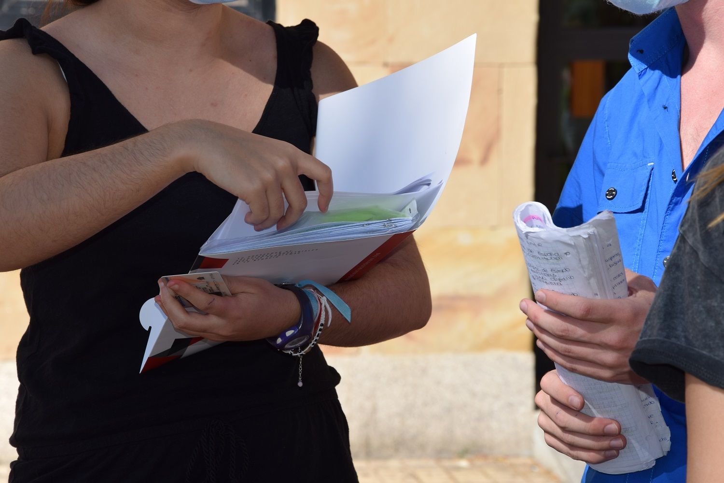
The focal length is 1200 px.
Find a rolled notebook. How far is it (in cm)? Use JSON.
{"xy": [593, 278], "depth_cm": 112.8}
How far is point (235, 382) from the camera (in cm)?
134.2
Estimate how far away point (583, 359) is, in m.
1.18
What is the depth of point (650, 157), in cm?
132.3
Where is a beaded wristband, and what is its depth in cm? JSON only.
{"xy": [308, 319], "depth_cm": 128.0}
